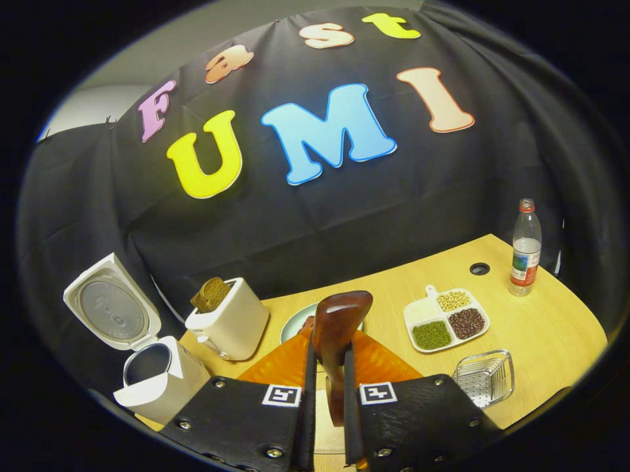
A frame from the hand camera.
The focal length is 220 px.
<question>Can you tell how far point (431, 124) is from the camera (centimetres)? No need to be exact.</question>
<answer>About 48 cm.</answer>
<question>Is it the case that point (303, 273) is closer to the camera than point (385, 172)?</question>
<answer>No.</answer>
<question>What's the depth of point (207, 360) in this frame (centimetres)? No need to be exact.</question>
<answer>About 46 cm.</answer>
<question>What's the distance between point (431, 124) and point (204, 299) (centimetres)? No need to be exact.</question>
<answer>About 83 cm.</answer>
